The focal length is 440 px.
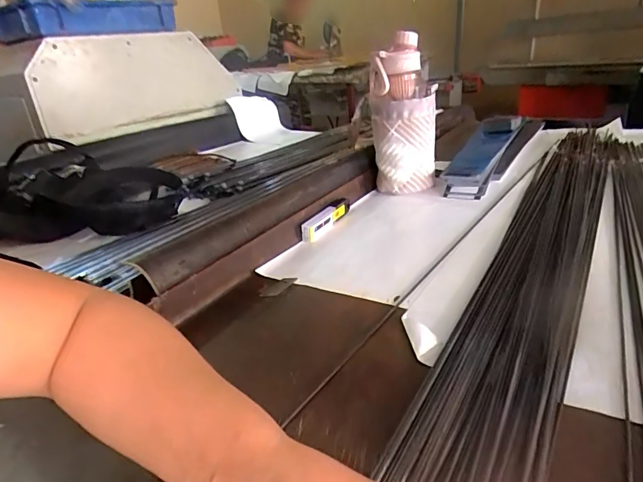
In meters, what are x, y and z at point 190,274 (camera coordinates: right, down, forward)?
(-0.139, 0.036, 0.464)

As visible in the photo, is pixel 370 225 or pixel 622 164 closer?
pixel 370 225

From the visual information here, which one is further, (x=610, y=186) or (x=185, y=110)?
(x=185, y=110)

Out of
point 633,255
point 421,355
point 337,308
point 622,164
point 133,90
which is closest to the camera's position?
point 421,355

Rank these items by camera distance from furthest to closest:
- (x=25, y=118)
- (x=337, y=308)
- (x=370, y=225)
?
1. (x=25, y=118)
2. (x=370, y=225)
3. (x=337, y=308)

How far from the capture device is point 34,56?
42.60 inches

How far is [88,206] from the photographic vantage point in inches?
27.47

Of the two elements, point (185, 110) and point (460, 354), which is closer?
point (460, 354)

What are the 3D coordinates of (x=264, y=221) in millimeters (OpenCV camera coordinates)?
(-72, -24, 562)

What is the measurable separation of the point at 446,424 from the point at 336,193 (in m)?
0.45

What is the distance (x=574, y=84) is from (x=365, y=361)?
6.339 ft

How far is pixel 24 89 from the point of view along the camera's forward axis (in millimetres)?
1089

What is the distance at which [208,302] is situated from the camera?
19.22 inches

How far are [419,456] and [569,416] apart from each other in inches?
4.66

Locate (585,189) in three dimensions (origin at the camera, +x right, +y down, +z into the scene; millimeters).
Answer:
(420, -81, 709)

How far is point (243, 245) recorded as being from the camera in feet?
1.71

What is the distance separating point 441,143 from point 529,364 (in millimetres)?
779

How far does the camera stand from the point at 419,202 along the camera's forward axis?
2.416 feet

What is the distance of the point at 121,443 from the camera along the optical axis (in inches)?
10.37

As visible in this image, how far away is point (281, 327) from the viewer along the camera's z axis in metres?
0.45

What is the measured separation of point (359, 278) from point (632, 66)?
1.79 metres

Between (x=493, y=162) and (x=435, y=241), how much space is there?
0.30m

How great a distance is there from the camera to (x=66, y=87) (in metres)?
1.15
